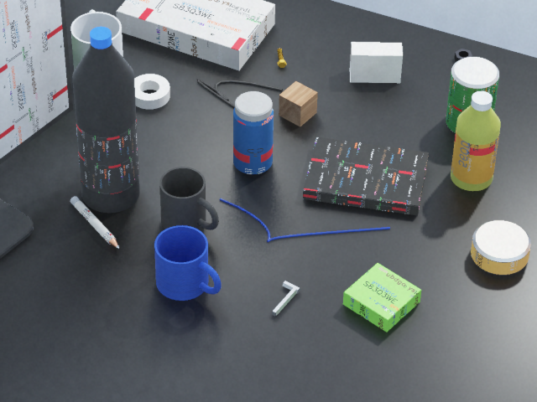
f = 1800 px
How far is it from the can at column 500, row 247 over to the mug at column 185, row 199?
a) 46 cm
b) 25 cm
a
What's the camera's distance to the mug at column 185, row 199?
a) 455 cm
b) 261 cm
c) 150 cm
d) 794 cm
b
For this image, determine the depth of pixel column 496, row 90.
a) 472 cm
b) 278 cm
b
